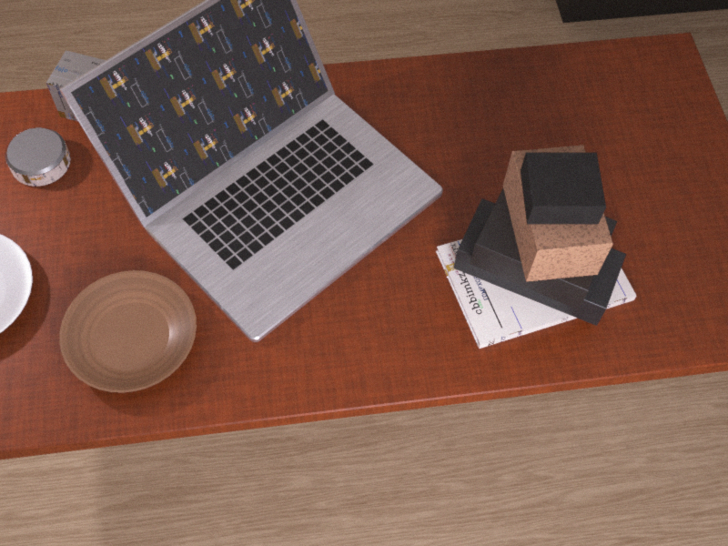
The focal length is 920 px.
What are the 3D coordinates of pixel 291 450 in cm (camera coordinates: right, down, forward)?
(-15.2, 37.4, 193.1)

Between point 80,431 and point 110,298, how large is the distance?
0.599ft

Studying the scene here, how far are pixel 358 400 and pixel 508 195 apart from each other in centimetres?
32.6

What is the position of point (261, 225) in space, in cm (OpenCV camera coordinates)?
(-14.3, -6.7, 128.4)

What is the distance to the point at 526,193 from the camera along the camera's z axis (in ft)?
3.555

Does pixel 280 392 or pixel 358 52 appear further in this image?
pixel 358 52

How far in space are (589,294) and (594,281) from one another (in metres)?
0.021

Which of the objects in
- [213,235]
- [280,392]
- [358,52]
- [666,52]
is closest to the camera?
[280,392]

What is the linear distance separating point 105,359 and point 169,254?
170mm

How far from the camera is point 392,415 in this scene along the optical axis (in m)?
1.975

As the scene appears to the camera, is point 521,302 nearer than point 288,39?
Yes

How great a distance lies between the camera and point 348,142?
1357mm

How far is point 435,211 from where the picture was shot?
1.317 meters

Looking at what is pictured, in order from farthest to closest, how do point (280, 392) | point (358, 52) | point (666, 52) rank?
1. point (358, 52)
2. point (666, 52)
3. point (280, 392)

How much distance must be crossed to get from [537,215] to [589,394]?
1046mm

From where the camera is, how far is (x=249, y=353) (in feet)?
3.940

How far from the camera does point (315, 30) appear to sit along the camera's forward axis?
2512 millimetres

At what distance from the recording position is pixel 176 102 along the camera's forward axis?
125.1cm

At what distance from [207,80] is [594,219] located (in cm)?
56.2

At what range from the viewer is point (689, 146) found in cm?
138.6

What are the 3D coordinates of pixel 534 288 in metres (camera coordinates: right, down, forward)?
(0.219, 0.020, 1.178)

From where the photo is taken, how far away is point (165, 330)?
120.9 centimetres
